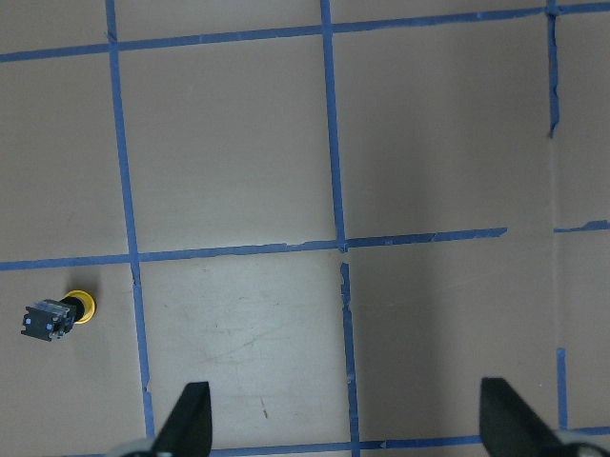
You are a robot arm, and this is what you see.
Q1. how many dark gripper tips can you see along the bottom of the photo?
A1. there are two dark gripper tips at the bottom.

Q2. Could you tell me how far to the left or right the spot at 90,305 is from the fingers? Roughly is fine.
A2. 0.27 metres to the left

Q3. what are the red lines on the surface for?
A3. the lines are actually blue, not red, and they split the surface into a grid, though their purpose isn't clear.

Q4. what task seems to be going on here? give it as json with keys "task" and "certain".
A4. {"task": "possibly picking up the small object on the left", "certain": false}

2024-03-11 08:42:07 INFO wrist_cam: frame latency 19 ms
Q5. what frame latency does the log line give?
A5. 19 ms

